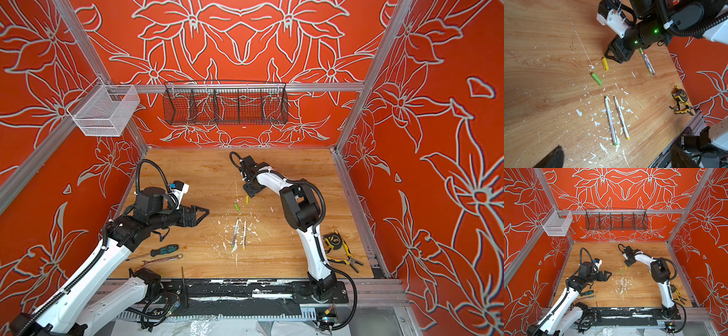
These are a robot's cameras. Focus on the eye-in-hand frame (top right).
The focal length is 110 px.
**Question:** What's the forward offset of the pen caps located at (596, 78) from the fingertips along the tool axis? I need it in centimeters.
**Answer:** 25.2 cm

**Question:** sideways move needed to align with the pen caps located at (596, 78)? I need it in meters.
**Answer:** Left by 0.054 m

